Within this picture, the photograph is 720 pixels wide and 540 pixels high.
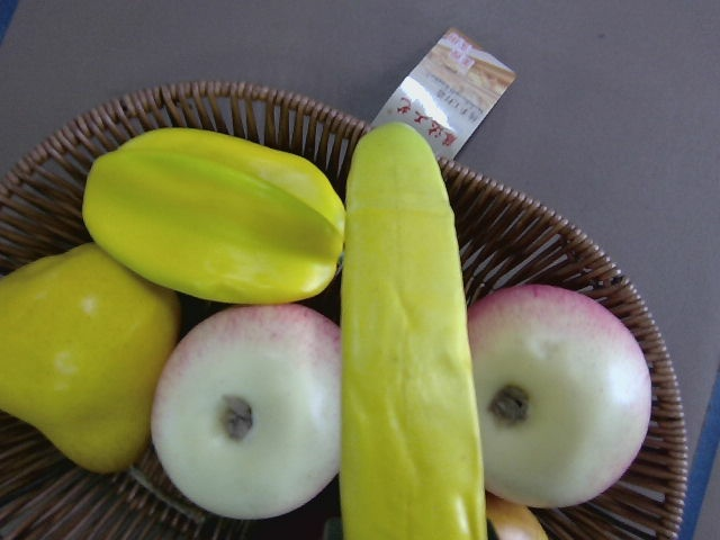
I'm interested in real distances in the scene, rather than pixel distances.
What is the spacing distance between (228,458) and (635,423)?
0.133 meters

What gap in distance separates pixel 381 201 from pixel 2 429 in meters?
0.208

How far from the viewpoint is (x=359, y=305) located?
96 millimetres

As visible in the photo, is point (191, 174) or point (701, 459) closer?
point (191, 174)

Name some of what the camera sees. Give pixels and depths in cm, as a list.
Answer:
- paper tag (443, 90): 25.7 cm
- basket (561, 259): 22.6 cm
- starfruit (213, 230): 19.0 cm

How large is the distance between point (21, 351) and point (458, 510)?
0.163 m

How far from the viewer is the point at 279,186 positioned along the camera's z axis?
204mm

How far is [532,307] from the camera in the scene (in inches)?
7.45

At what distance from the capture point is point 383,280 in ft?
0.319

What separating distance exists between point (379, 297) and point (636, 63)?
24.9 centimetres

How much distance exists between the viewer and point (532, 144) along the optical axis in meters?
0.264

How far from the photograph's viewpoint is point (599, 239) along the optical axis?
26.1cm

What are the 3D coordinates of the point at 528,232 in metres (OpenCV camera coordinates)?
(0.071, -0.015, 0.223)

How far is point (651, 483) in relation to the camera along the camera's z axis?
21.4 cm

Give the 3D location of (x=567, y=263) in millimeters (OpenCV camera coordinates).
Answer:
(89, -2, 224)

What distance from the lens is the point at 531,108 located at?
26.6 cm

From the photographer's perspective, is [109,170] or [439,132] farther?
[439,132]

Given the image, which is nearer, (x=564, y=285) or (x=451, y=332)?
(x=451, y=332)
